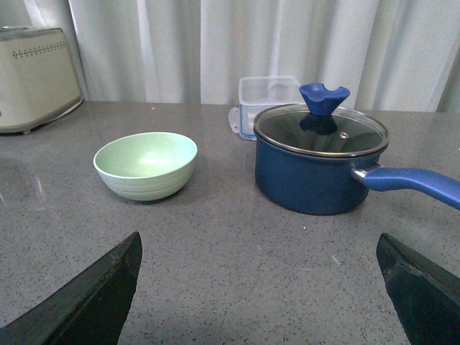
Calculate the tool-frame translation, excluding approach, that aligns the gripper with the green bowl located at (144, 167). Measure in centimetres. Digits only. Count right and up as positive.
[-13.8, -13.5]

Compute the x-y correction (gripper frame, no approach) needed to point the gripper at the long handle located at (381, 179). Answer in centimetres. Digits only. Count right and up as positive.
[+14.3, -7.6]

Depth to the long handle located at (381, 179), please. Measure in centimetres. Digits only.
28.6

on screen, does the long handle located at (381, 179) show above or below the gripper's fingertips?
above

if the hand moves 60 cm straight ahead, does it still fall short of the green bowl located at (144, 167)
no

